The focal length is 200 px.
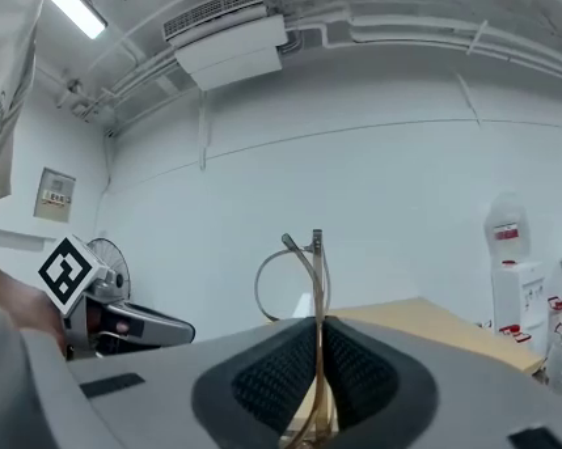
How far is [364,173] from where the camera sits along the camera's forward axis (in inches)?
54.40

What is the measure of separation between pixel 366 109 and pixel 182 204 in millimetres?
1907

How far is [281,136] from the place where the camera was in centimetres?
166.9

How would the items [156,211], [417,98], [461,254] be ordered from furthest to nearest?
1. [156,211]
2. [417,98]
3. [461,254]

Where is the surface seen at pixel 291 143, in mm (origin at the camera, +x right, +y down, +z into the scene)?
(73, -695, 1623)

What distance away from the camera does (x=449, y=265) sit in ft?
3.500

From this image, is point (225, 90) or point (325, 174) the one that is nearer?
point (325, 174)

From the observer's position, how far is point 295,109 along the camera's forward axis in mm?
1684

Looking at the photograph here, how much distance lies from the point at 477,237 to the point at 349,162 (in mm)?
1171

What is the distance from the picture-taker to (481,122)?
3.581ft

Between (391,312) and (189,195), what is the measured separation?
1913 millimetres

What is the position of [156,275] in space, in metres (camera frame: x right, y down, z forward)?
(-1.246, 0.498, 1.854)

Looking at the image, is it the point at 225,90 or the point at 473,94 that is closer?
the point at 473,94

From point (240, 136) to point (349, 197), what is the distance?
46.20 inches

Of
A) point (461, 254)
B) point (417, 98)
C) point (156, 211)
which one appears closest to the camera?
point (461, 254)

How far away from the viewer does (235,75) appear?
1660 millimetres

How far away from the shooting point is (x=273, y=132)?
170.3cm

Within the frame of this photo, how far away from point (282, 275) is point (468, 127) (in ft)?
6.756

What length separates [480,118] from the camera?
1098 mm

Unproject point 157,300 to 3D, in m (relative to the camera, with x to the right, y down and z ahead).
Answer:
(-1.233, 0.734, 1.809)

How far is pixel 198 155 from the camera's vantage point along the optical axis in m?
1.917

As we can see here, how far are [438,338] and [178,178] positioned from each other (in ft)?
7.645
